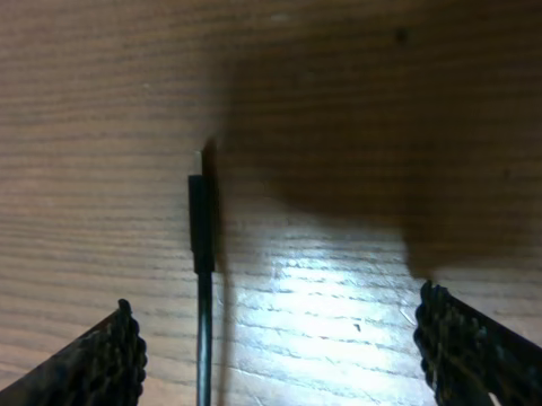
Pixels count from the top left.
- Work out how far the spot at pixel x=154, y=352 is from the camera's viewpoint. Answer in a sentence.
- The camera is 13.4 centimetres from the spot at pixel x=154, y=352.
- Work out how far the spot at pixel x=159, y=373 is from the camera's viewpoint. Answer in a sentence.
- The camera is 13.6 centimetres from the spot at pixel x=159, y=373.
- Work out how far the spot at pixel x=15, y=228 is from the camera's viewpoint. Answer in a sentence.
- The camera is 13.5 centimetres from the spot at pixel x=15, y=228.
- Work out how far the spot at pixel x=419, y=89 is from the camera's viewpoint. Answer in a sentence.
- The camera is 9.4 centimetres from the spot at pixel x=419, y=89.
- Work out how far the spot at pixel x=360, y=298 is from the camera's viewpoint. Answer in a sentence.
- The camera is 11.2 centimetres from the spot at pixel x=360, y=298.
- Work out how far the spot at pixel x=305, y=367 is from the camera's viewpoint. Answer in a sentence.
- The camera is 12.2 centimetres from the spot at pixel x=305, y=367.
